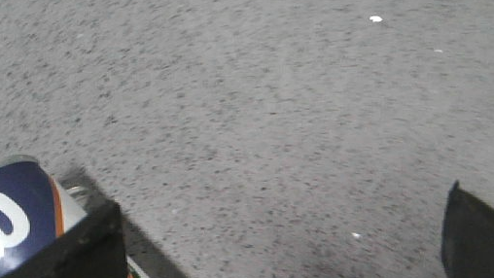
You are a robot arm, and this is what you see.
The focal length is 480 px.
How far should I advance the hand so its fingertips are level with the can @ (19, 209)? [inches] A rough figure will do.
4 in in the pointing direction.
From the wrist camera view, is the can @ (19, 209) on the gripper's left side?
yes
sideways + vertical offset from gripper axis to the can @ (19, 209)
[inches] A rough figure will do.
Move the gripper 5 in left and 2 in down.
